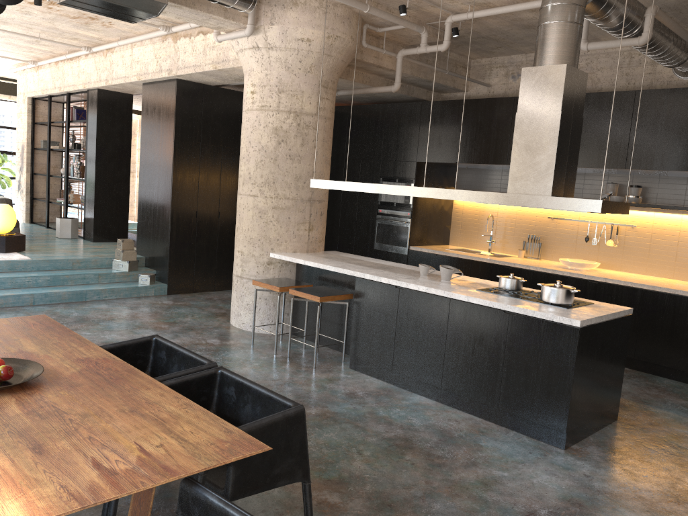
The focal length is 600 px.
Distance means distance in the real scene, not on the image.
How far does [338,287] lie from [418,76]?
11.8 ft

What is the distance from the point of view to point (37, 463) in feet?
6.45

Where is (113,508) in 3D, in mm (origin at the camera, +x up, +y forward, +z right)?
(-1193, 2841, -1097)

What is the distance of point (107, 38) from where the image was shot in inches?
353

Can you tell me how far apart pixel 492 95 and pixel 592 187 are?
6.82 ft

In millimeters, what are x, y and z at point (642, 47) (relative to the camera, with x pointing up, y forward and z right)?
(2058, 5820, 2917)

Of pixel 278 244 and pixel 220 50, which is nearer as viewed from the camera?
pixel 278 244

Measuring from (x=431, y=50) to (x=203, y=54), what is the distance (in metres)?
2.83

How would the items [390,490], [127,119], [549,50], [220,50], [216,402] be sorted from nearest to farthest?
[216,402] → [390,490] → [549,50] → [220,50] → [127,119]

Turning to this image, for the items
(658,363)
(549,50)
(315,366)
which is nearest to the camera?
(549,50)

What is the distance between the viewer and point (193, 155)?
27.9ft

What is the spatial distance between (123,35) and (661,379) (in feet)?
27.2

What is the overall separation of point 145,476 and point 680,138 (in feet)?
20.3

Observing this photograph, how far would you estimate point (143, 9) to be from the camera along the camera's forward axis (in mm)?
4933

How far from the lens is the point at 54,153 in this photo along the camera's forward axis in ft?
41.3

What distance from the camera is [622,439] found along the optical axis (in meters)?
4.54

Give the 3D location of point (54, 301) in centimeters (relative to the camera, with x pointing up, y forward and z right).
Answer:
(-54, 742, -361)

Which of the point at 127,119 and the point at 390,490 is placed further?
the point at 127,119

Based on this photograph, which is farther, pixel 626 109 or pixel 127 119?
pixel 127 119

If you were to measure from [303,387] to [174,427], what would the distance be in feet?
9.38

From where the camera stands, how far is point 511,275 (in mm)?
5206

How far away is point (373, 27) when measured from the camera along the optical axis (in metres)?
6.92

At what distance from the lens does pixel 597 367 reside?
176 inches
